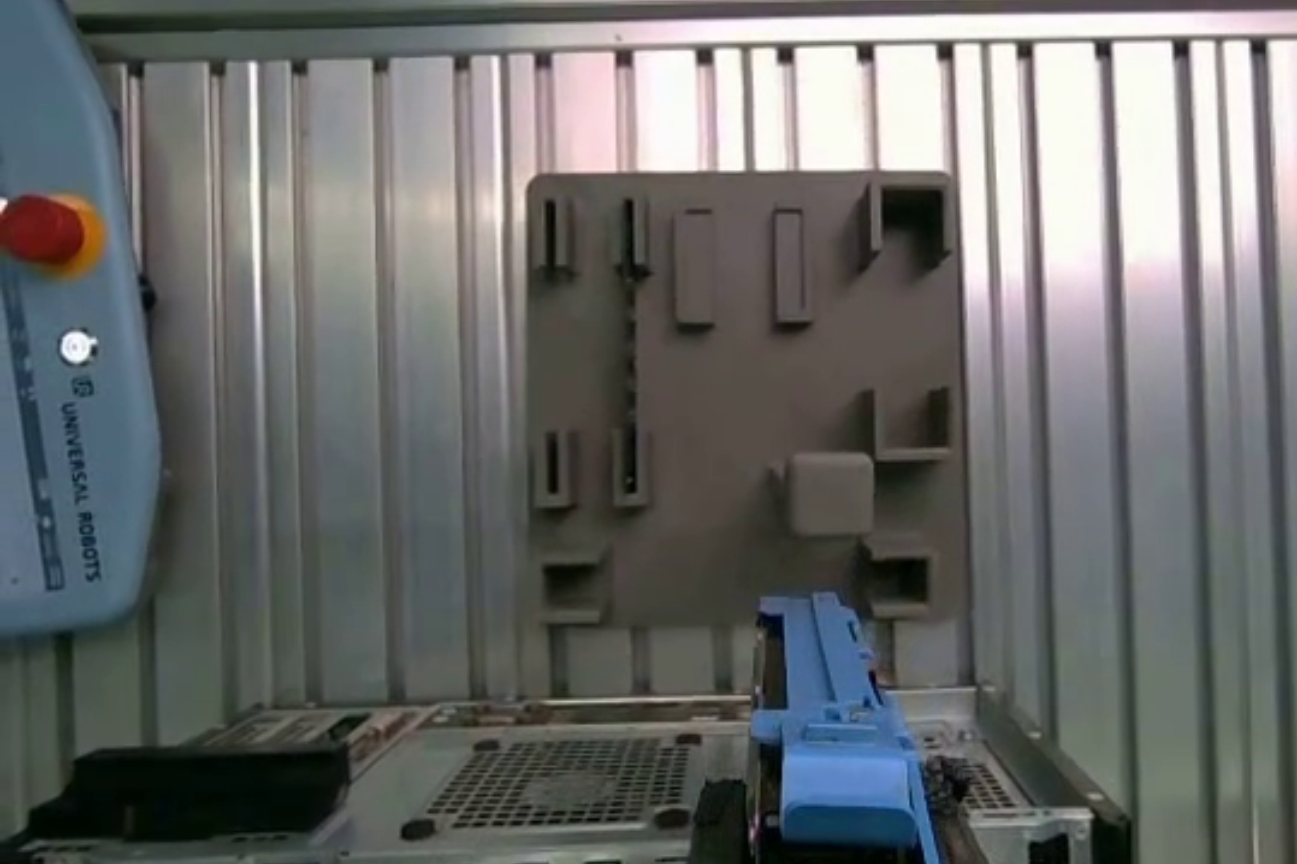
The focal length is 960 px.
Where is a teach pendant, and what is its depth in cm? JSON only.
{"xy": [61, 321], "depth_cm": 41.4}
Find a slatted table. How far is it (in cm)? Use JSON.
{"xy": [1252, 367], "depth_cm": 46.8}
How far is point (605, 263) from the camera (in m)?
0.451
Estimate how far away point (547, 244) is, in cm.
43.1
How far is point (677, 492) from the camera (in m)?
0.452
